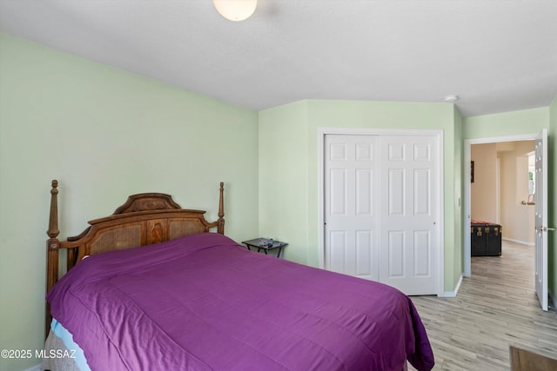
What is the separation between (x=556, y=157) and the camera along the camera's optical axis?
2979 mm

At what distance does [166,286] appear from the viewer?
1.70m

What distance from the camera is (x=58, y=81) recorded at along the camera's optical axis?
2037 mm

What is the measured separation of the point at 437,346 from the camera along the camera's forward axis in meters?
2.27

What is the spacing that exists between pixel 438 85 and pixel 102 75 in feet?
10.2

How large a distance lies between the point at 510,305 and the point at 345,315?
9.37 feet

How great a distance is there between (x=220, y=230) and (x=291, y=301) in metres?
1.75

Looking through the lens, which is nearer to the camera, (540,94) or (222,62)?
(222,62)

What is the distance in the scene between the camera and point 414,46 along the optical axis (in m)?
1.93

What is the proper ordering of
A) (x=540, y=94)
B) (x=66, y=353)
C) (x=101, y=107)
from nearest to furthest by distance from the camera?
(x=66, y=353) < (x=101, y=107) < (x=540, y=94)

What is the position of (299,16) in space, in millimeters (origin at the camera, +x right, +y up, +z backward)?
(127, 1002, -1601)

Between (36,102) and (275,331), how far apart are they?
2244mm

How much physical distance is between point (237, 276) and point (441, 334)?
1.99 m

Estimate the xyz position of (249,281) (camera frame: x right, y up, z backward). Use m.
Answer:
(-0.20, -0.64, -1.81)

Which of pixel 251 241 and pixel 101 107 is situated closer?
pixel 101 107

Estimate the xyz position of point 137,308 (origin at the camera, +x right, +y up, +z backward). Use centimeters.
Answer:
(-75, -65, -142)

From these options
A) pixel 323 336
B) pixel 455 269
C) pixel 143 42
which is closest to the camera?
pixel 323 336

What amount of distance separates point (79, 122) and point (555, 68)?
3.94m

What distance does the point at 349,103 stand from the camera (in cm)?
323

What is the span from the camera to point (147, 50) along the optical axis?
2031mm

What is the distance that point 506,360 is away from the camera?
6.81 ft

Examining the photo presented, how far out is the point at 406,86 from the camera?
2727 mm

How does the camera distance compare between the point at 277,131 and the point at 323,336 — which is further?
the point at 277,131
